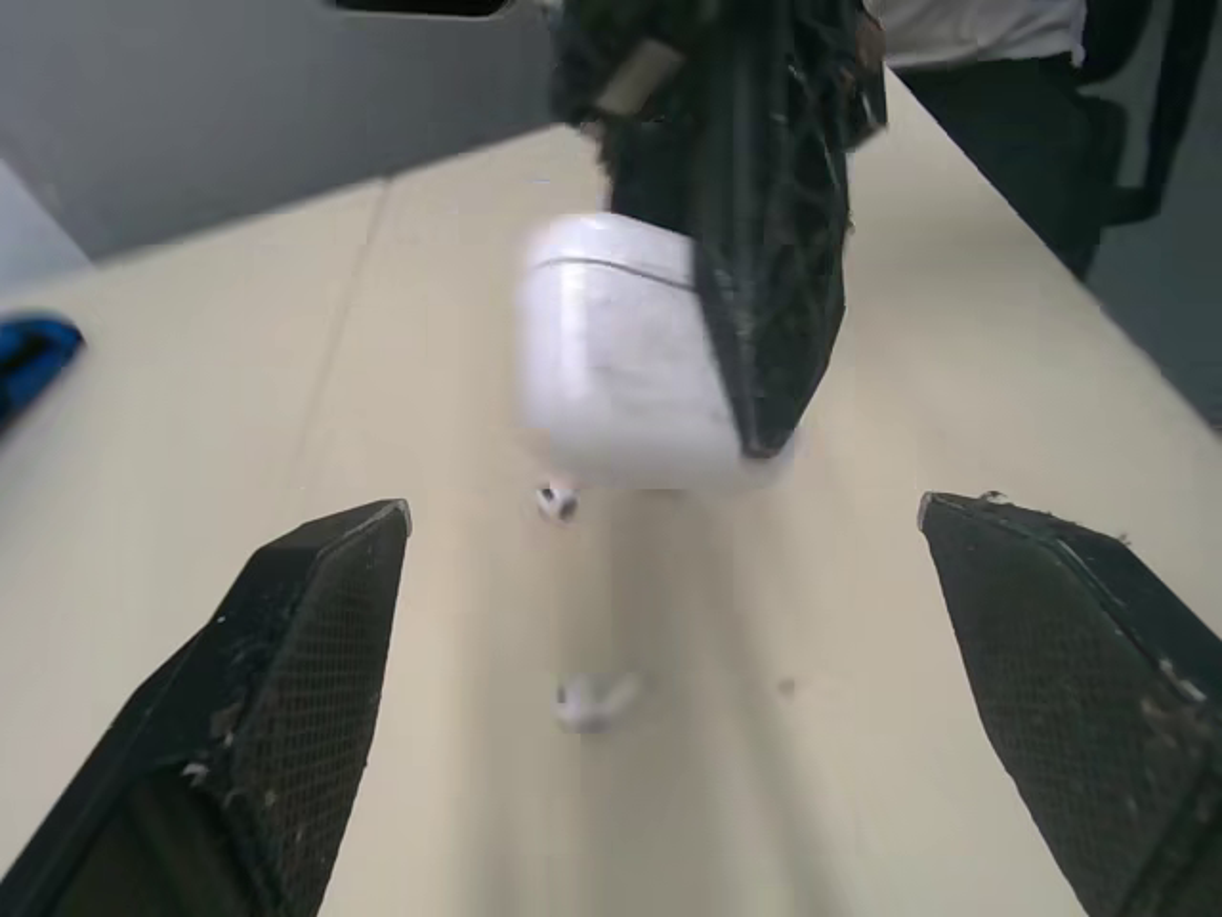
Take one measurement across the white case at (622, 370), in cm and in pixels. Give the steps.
Physical size ≈ 4.4 cm
Endpoints: (557, 218), (672, 487)
Apparent size = √((672 − 557)² + (487 − 218)²) = 293 px
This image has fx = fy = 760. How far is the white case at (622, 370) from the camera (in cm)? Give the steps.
Depth = focal length × physical size ÷ apparent size = 760 × 4.4 ÷ 293 = 11.4 cm
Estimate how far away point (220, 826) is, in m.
0.06
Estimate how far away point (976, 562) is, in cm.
8.7
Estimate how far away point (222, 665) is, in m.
0.06
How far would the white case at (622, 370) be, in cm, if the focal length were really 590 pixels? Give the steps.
Depth = focal length × physical size ÷ apparent size = 590 × 4.4 ÷ 293 = 8.9 cm
